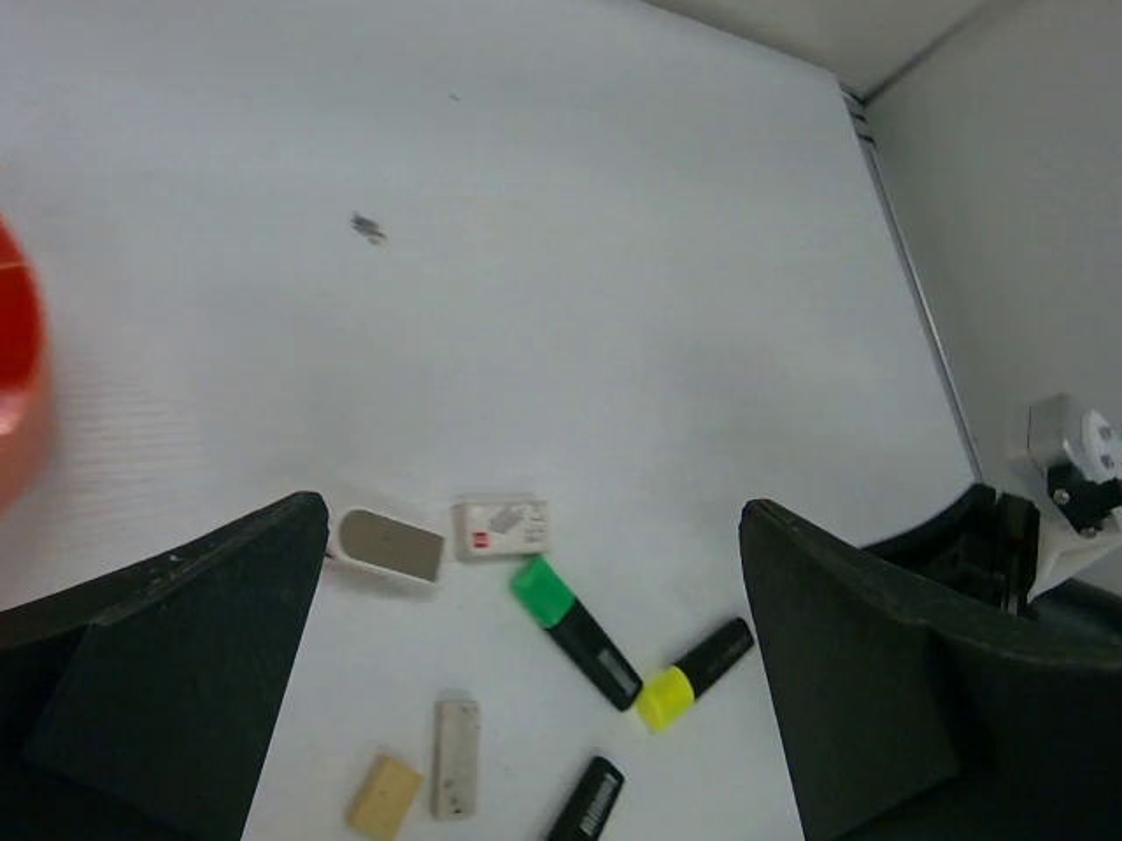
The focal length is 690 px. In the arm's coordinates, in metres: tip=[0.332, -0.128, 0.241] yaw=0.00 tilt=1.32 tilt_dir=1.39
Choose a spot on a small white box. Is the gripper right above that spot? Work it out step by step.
Small white box: at (493, 526)
Going straight down, the gripper lands at: (284, 612)
Offset right in the picture ~ 0.101 m
Offset up in the picture ~ 0.052 m
Picture right, in the arm's axes = (cos(yaw), sin(yaw)) = (cos(0.00), sin(0.00)) = (1.000, 0.000)
Picture up, in the arm's axes = (-sin(yaw), cos(yaw)) = (0.000, 1.000)
Move = offset right * picture right + offset up * picture up = 0.101 * (1.000, 0.000) + 0.052 * (0.000, 1.000) = (0.101, 0.052) m
New position = tip + move = (0.332, -0.128) + (0.101, 0.052) = (0.433, -0.076) m
Length of the move = sqrt(0.101**2 + 0.052**2) = 0.114 m
Lined up (within 0.02 m)? 0.114 >= 0.02, so no
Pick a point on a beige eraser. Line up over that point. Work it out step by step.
Beige eraser: at (379, 810)
Going straight down, the gripper lands at: (284, 612)
Offset right in the picture ~ 0.052 m
Offset up in the picture ~ -0.086 m
Picture right, in the arm's axes = (cos(yaw), sin(yaw)) = (cos(0.00), sin(0.00)) = (1.000, 0.000)
Picture up, in the arm's axes = (-sin(yaw), cos(yaw)) = (0.000, 1.000)
Move = offset right * picture right + offset up * picture up = 0.052 * (1.000, 0.000) + (-0.086) * (0.000, 1.000) = (0.052, -0.086) m
New position = tip + move = (0.332, -0.128) + (0.052, -0.086) = (0.384, -0.214) m
Length of the move = sqrt(0.052**2 + (-0.086)**2) = 0.100 m
Already lined up (within 0.02 m)? 0.100 >= 0.02, so no
